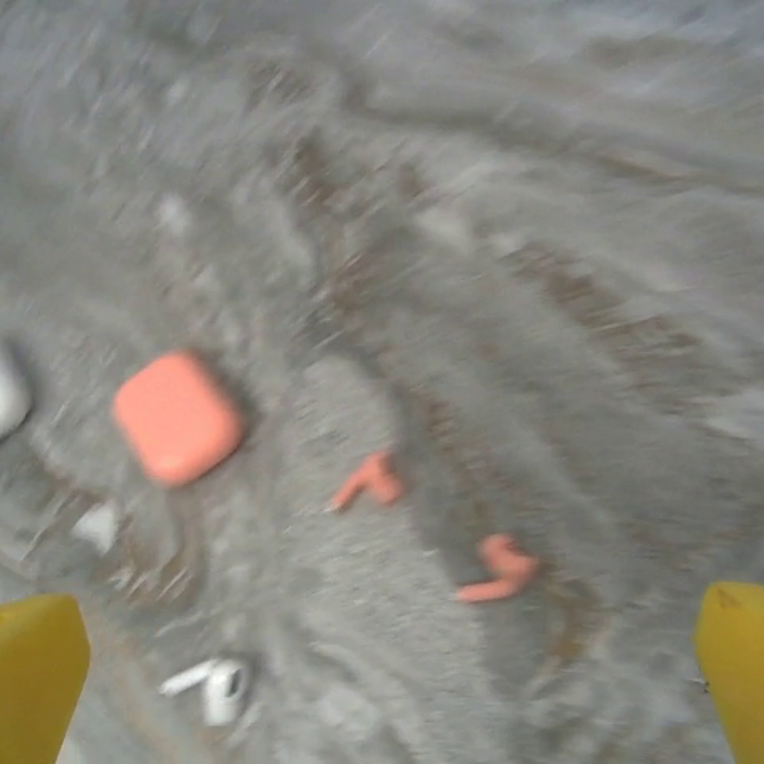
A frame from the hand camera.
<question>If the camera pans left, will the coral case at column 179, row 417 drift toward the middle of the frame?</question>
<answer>yes</answer>
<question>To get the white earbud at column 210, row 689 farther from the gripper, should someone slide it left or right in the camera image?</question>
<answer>left</answer>
